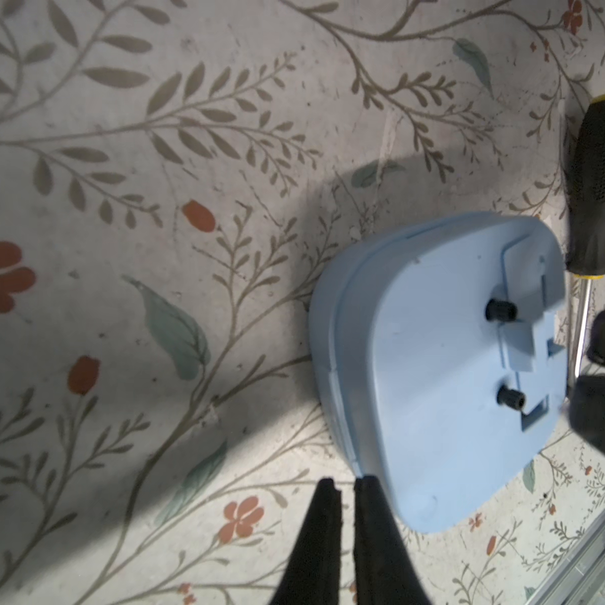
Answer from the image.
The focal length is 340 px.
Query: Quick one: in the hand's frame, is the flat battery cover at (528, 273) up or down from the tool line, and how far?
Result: up: 49 millimeters
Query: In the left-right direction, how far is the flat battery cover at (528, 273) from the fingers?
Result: right: 57 millimeters
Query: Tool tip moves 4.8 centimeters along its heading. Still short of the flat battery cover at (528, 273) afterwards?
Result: no
